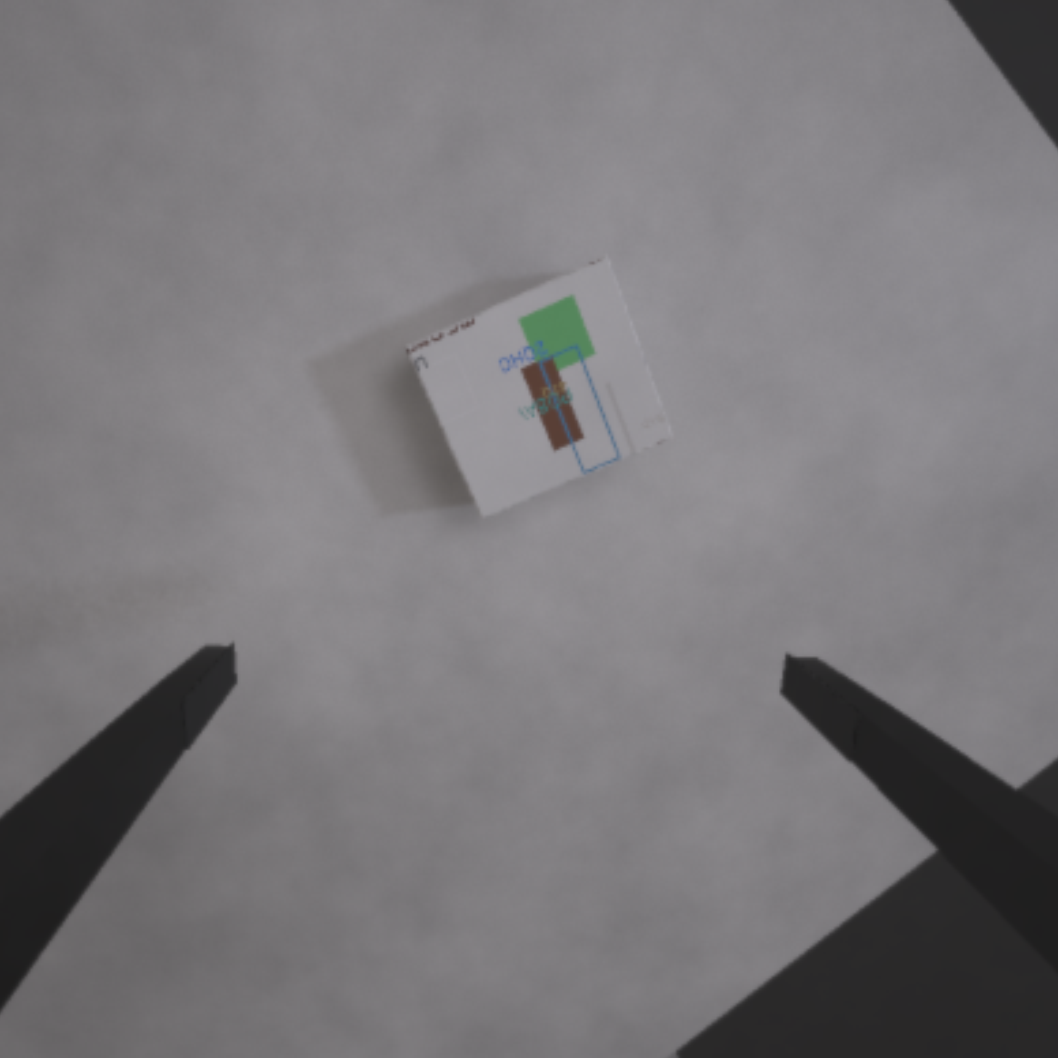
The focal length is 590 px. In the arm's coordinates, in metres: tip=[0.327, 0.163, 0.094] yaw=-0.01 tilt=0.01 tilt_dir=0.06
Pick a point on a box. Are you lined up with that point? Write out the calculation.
Box: at (541, 388)
Where the gripper would land: (481, 525)
Offset right in the picture ≈ 0.015 m
Offset up in the picture ≈ 0.048 m
Picture right, in the arm's axes = (cos(yaw), sin(yaw)) = (cos(-0.01), sin(-0.01)) = (1.000, -0.010)
Picture up, in the arm's axes = (-sin(yaw), cos(yaw)) = (0.010, 1.000)
Move = offset right × picture right + offset up × picture up = 0.015 × (1.000, -0.010) + 0.048 × (0.010, 1.000) = (0.015, 0.048) m
Target = tip + move = (0.327, 0.163) + (0.015, 0.048) = (0.342, 0.211) m
Distance to move = √(0.015² + 0.048²) = 0.050 m
Lined up (within 0.02 m)? 0.050 ≥ 0.02, so no
